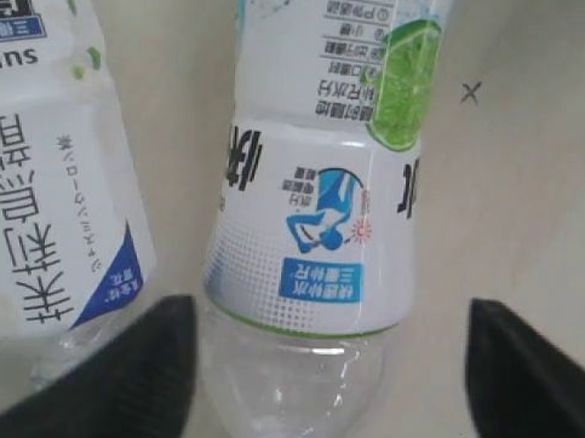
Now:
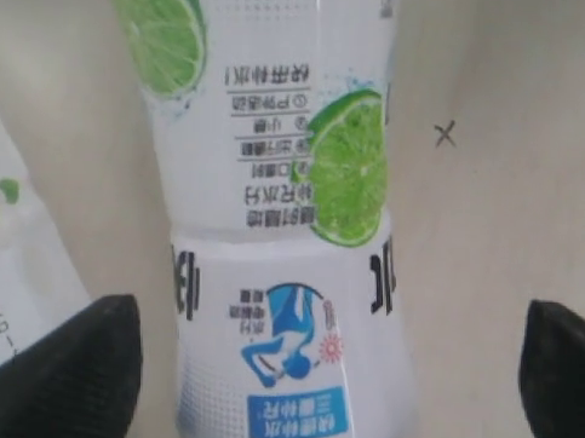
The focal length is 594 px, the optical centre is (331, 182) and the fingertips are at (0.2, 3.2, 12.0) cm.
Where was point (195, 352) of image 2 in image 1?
[241, 218]
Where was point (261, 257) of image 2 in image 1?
[320, 141]
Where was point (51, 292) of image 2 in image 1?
[113, 154]
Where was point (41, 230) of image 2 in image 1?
[113, 100]
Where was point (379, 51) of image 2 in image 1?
out of view
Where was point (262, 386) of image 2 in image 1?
[298, 251]
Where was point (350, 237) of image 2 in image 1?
[394, 143]
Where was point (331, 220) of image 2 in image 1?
[383, 124]
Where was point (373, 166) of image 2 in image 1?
[423, 89]
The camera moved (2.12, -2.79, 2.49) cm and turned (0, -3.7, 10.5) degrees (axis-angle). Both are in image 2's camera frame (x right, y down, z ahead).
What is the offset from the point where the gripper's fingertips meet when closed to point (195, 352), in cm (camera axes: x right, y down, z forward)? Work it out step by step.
In image 1: (241, 218)
Lens distortion: small
Corrected for the turn = (241, 218) rotated by (0, 3.7, -10.5) degrees = (288, 230)
Parallax in y = 230 - 352 = -122 px
Pixels from centre = 230 - 182 = 48 px
Depth = (focal length * move down - pixels from centre * move ahead) / parallax = (594 * (-2.79) - 48 * 2.49) / (-122) = (-1657.26 - 119.52) / (-122) = -1776.78 / (-122) = 14.6 cm
Right of the camera = (x - centre x) * depth / focal length = (195 - 331) * 14.6 / 594 = -3.3 cm
Down from the camera = (y - centre y) * depth / focal length = (352 - 182) * 14.6 / 594 = 4.2 cm
From the fingertips = (right, down, depth) - fingertips = (-3.3, 4.2, 14.6) - (0.2, 3.2, 12.0) = (-3.5, 1.0, 2.6) cm
Is that point where the fingertips would close? no
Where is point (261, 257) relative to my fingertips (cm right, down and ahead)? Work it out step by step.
In image 1: (320, 141)
Lens distortion: small
Corrected for the turn = (320, 141) rotated by (0, 3.7, -10.5) degrees = (351, 140)
Parallax in y = 140 - 257 = -117 px
Pixels from centre = 140 - 182 = -42 px
Depth = (focal length * move down - pixels from centre * move ahead) / parallax = (594 * (-2.79) - (-42) * 2.49) / (-117) = (-1657.26 - (-104.58)) / (-117) = -1552.68 / (-117) = 13.3 cm
Right of the camera = (x - centre x) * depth / focal length = (261 - 331) * 13.3 / 594 = -1.6 cm
Down from the camera = (y - centre y) * depth / focal length = (257 - 182) * 13.3 / 594 = 1.7 cm
From the fingertips = (right, down, depth) - fingertips = (-1.6, 1.7, 13.3) - (0.2, 3.2, 12.0) = (-1.8, -1.5, 1.3) cm
Is that point where the fingertips would close? no
